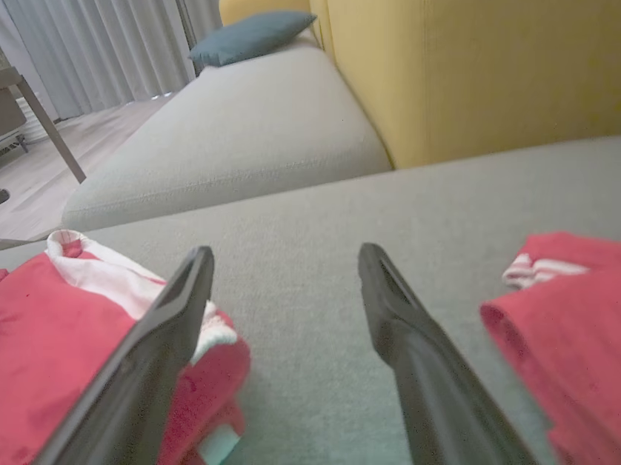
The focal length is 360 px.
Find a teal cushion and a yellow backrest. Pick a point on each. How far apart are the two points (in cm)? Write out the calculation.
Teal cushion: at (248, 38), depth ≈ 148.8 cm
Yellow backrest: at (496, 34), depth ≈ 37.6 cm
Gap across the image ≈ 67.8 cm
Depth gap = 148.8 − 37.6 = 111.2 cm
Distance = √(gap across the image² + depth gap²) = √(67.8² + 111.2²) = 130.2 cm
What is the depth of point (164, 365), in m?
0.07
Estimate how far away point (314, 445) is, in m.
0.15
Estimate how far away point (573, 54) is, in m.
0.38
